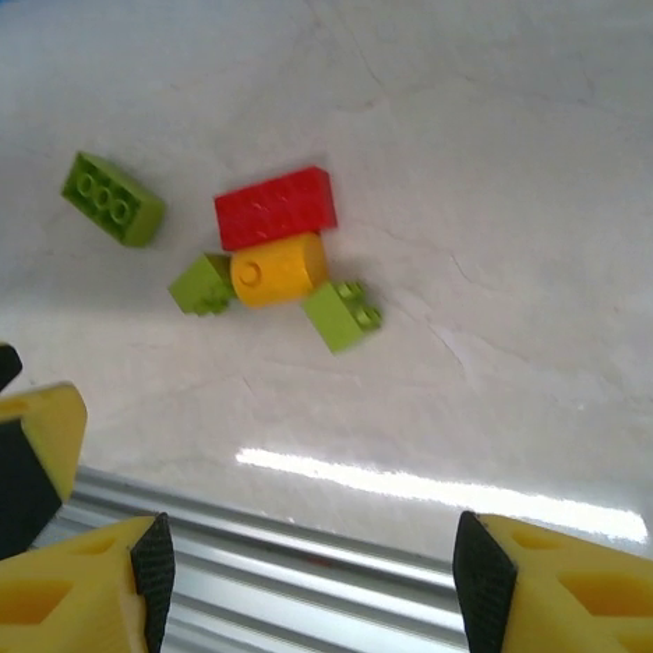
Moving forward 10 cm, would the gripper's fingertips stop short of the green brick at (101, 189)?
Yep.

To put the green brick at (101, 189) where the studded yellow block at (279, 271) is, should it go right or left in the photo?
right

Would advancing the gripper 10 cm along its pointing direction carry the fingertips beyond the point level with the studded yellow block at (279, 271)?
Nope.

